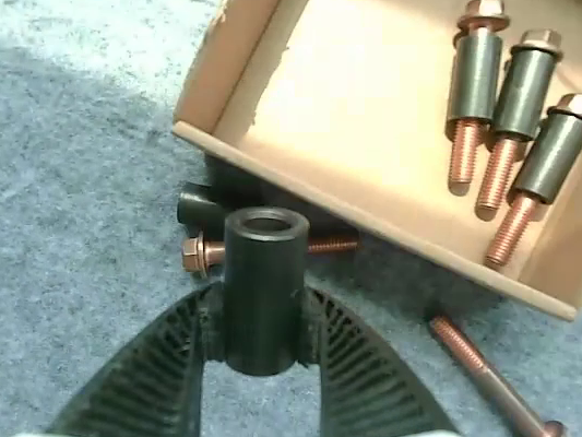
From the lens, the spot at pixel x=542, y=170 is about 19.7 cm away.
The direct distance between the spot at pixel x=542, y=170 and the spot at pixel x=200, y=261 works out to 14.3 cm.
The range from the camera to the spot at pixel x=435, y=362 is 21.7 cm.
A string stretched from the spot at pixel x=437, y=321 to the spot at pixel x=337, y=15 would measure 14.0 cm.
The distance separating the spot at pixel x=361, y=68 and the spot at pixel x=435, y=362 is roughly 13.2 cm.
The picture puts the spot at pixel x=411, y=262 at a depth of 21.7 cm.
